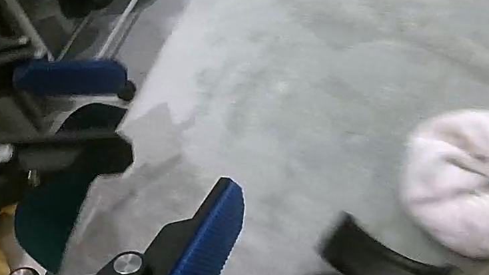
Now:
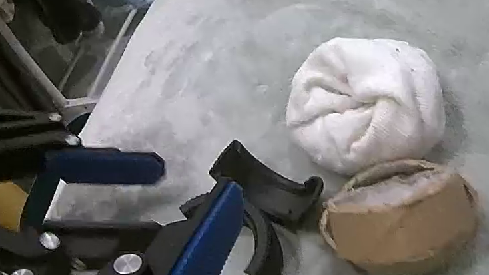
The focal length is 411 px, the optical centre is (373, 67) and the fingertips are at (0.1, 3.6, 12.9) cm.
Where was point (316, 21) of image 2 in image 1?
[411, 65]
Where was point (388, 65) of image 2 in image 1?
out of view
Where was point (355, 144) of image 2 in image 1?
out of view
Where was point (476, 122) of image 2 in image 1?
out of view
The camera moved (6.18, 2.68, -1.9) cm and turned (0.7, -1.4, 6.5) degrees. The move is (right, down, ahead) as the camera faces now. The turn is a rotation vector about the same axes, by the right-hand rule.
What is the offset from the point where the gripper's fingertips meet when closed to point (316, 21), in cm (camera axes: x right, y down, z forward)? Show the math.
In image 1: (411, 65)
Lens distortion: small
With the camera's turn undone = (411, 65) rotated by (-0.7, 1.4, -6.5) degrees = (421, 65)
Shift in x = 421 - 316 = 105 px
Pixels from centre = 421 - 373 = 48 px
Depth = (focal length * move right - pixels from centre * move ahead) / shift = (411 * 6.18 - 48 * (-1.9)) / 105 = (2539.98 - (-91.2)) / 105 = 2631.18 / 105 = 25.1 cm
Right of the camera = (x - centre x) * depth / focal length = (316 - 373) * 25.1 / 411 = -3.5 cm
Down from the camera = (y - centre y) * depth / focal length = (21 - 67) * 25.1 / 411 = -2.8 cm
Offset = (right, down, depth) - fingertips = (-3.5, -2.8, 25.1) - (0.1, 3.6, 12.9) = (-3.6, -6.4, 12.2) cm
Between the fingers? no
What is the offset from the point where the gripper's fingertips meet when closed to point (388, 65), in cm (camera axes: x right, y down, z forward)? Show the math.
In image 1: out of view, so can't triangulate
Depth by eye ≈ 16.2 cm
Right of the camera = (x - centre x) * depth / focal length = (388 - 373) * 16.2 / 411 = 0.6 cm
Down from the camera = (y - centre y) * depth / focal length = (65 - 67) * 16.2 / 411 = -0.1 cm
Offset = (right, down, depth) - fingertips = (0.6, -0.1, 16.2) - (0.1, 3.6, 12.9) = (0.5, -3.7, 3.3) cm
Between the fingers? no
